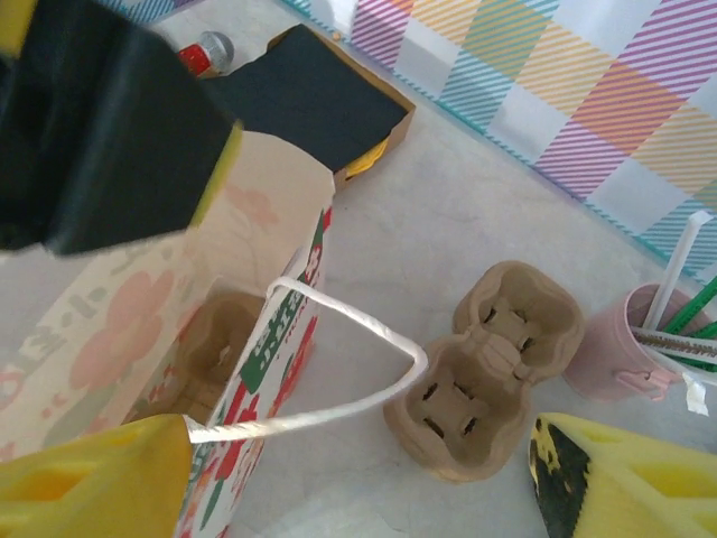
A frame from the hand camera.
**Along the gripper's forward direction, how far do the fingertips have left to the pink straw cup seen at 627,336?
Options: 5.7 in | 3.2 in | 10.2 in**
10.2 in

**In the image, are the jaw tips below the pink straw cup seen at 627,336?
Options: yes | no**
yes

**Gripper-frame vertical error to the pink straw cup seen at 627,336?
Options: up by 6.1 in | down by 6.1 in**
down by 6.1 in

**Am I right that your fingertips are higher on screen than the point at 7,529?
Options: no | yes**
yes

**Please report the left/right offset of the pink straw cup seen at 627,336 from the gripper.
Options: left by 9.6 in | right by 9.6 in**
right by 9.6 in

